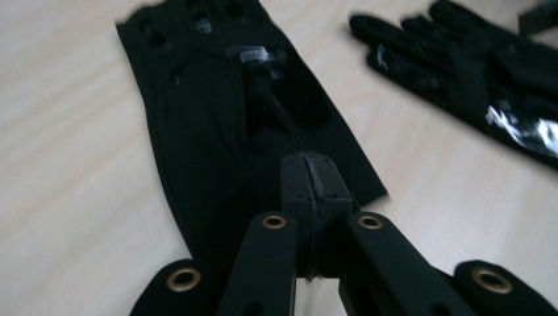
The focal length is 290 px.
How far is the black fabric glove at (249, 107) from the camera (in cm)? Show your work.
Physical size ≈ 10.2 cm
Edges: (154, 154), (313, 77)
Size in pixels = √((313 − 154)² + (154 − 77)²) = 177 px
Distance from the camera = focal length × physical size ÷ size in pixels = 290 × 10.2 ÷ 177 = 16.7 cm
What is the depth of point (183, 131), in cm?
15.0
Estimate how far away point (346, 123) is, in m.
0.169
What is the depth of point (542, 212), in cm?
15.1
